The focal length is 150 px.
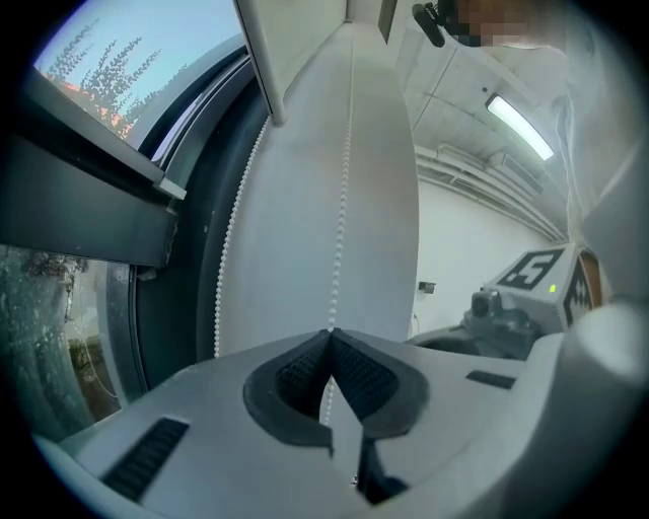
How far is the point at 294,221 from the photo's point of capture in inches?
6.77

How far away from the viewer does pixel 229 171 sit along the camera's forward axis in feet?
0.49

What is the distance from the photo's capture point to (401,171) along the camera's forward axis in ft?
0.56

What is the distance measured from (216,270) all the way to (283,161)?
160 mm

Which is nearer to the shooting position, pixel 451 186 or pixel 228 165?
pixel 228 165

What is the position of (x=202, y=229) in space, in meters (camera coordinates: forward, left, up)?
(0.134, 0.129, 0.030)

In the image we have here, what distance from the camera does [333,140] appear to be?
0.599 ft

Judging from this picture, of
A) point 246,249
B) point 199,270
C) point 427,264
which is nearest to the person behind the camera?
point 199,270

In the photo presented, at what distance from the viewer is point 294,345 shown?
83 mm

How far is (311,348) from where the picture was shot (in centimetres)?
8.0

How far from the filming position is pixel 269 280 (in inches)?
6.52

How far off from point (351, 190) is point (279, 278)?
0.13 m

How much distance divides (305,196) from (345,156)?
7.7 cm

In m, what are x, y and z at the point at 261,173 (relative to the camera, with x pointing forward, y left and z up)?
(0.179, 0.085, 0.112)

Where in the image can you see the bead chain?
(343, 193)

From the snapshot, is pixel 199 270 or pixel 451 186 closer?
pixel 199 270

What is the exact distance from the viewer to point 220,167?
143 millimetres

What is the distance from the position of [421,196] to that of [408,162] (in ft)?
6.72
